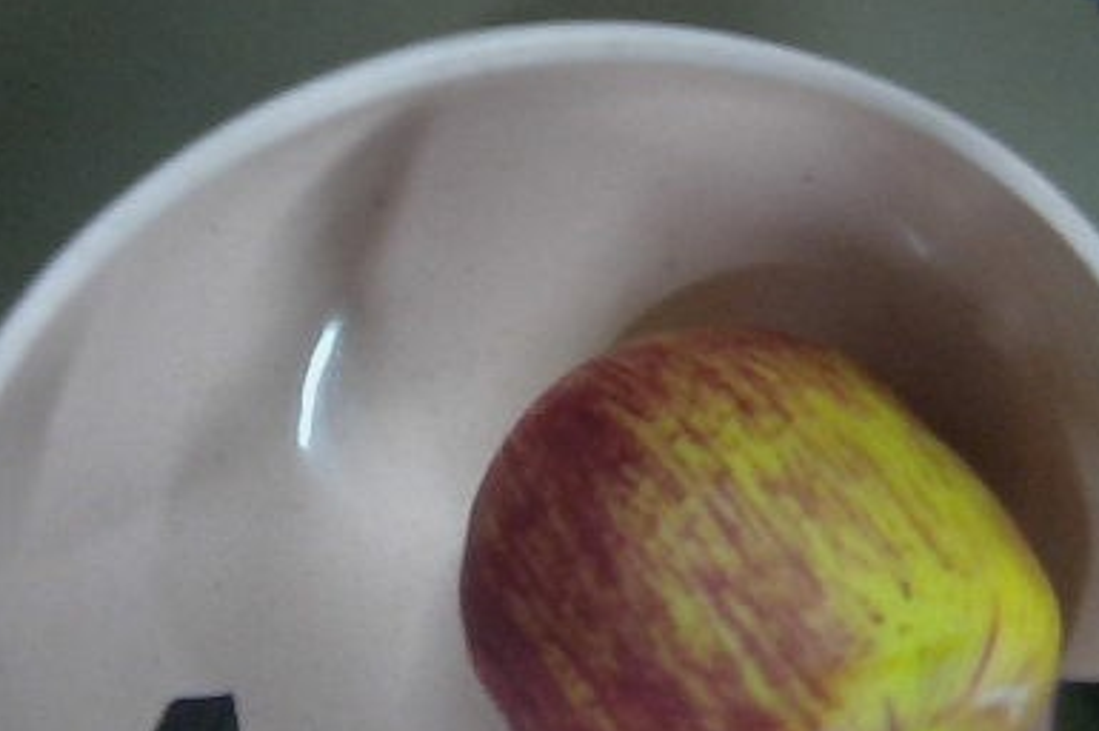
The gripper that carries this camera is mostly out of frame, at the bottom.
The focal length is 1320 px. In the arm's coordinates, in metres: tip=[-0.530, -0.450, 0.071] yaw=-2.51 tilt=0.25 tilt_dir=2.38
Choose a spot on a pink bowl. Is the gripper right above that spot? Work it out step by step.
Pink bowl: at (181, 498)
Going straight down, the gripper lands at: (635, 718)
Gap right in the picture ≈ -0.063 m
Gap up in the picture ≈ 0.005 m
Picture right, in the arm's axes = (cos(yaw), sin(yaw)) = (cos(-2.51), sin(-2.51)) = (-0.807, -0.590)
Picture up, in the arm's axes = (-sin(yaw), cos(yaw)) = (0.590, -0.807)
Move = gap right · picture right + gap up · picture up = -0.063 · (-0.807, -0.590) + 0.005 · (0.590, -0.807) = (0.054, 0.033) m
New position = tip + move = (-0.530, -0.450) + (0.054, 0.033) = (-0.476, -0.417) m
Distance to move = √(0.054² + 0.033²) = 0.063 m
Lined up (within 0.02 m)? 0.063 ≥ 0.02, so no
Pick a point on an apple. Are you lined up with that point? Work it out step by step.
Apple: at (755, 612)
Going straight down, the gripper lands at: (635, 718)
Gap right in the picture ≈ 0.014 m
Gap up in the picture ≈ 0.016 m
Picture right, in the arm's axes = (cos(yaw), sin(yaw)) = (cos(-2.51), sin(-2.51)) = (-0.807, -0.590)
Picture up, in the arm's axes = (-sin(yaw), cos(yaw)) = (0.590, -0.807)
Move = gap right · picture right + gap up · picture up = 0.014 · (-0.807, -0.590) + 0.016 · (0.590, -0.807) = (-0.002, -0.021) m
New position = tip + move = (-0.530, -0.450) + (-0.002, -0.021) = (-0.532, -0.471) m
Distance to move = √((-0.002)² + (-0.021)²) = 0.021 m
Lined up (within 0.02 m)? 0.021 ≥ 0.02, so no
